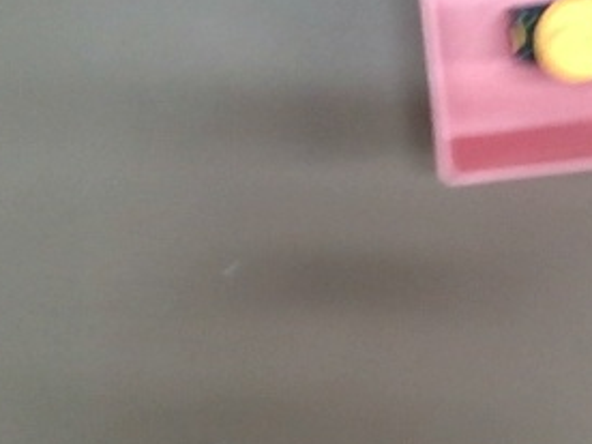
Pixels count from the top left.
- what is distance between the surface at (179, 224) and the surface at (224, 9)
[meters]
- 0.120 meters
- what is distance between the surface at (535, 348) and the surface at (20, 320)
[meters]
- 0.296 meters
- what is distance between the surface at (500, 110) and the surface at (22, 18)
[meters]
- 0.256 meters
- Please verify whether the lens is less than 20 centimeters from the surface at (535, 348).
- nope
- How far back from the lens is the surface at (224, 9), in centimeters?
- 43.7 centimeters
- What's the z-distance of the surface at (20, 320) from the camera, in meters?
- 0.489 meters
